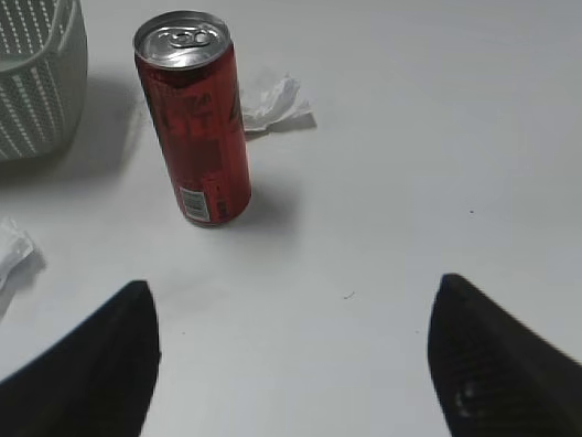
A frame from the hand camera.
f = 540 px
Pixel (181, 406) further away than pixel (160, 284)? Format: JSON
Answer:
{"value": false}
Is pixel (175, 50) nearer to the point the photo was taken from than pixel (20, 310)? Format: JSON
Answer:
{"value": true}
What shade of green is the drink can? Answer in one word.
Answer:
Red
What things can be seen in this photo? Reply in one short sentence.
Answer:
A drink can, part of a woven-looking basket, two pieces of crumpled white material and two dark gripper fingers.
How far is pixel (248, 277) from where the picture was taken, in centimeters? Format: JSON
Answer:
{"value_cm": 37.2}
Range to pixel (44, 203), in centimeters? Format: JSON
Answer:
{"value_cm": 41.7}
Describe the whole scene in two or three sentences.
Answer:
A drink can stands upright on a pale, lightly marked surface, with part of a light-coloured basket to its left. Crumpled white pieces lie behind the can and at the left edge. Two blurry, dark gripper fingers reach in from the bottom, and the right side of the surface is mostly empty.
